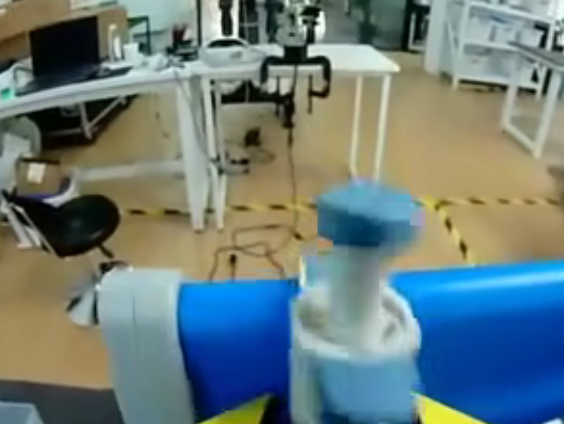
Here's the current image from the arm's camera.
Please tell me the depth of the point at x=22, y=105 as seen from the camera. Measure in meters. Answer in JSON.
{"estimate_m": 1.41}
closer one? the point at x=489, y=24 / the point at x=102, y=419
Answer in JSON.
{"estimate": "point at x=102, y=419"}
depth from camera for the point at x=435, y=307
Measure in meters. Answer in JSON.
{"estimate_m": 0.10}
The point at x=501, y=31 is how far from the camera (meters)? Answer in JSON.
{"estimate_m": 3.69}
Is the point at x=530, y=99 more remote from the camera than the point at x=54, y=376? Answer in JSON.
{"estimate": true}
